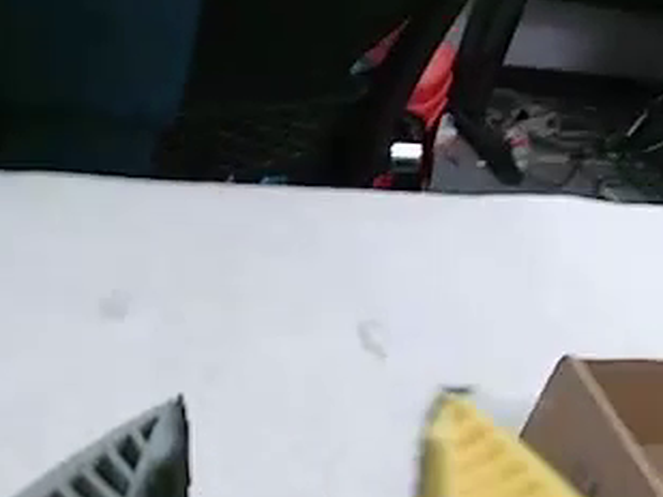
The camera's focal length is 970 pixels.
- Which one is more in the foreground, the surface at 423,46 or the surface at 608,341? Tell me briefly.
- Going with the surface at 608,341.
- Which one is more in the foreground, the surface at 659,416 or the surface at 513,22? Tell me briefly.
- Going with the surface at 659,416.
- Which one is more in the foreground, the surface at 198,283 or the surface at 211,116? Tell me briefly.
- Going with the surface at 198,283.
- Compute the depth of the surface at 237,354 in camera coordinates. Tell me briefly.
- Estimated at 390 millimeters.
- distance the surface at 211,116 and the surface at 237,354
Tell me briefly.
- 335 millimeters
